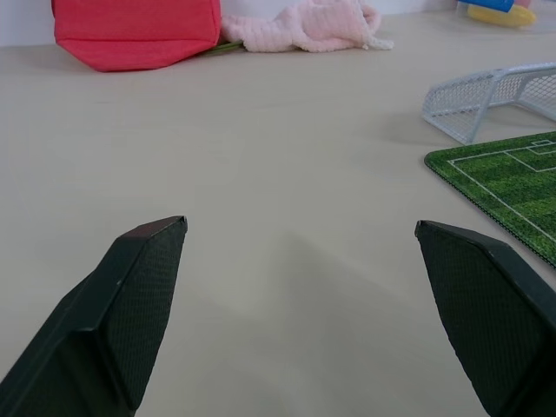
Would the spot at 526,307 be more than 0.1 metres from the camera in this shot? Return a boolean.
false
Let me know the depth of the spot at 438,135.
approx. 26.9 centimetres
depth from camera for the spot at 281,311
approx. 13.6 centimetres
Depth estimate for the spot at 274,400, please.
approx. 10.5 centimetres
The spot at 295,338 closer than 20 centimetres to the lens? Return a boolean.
true
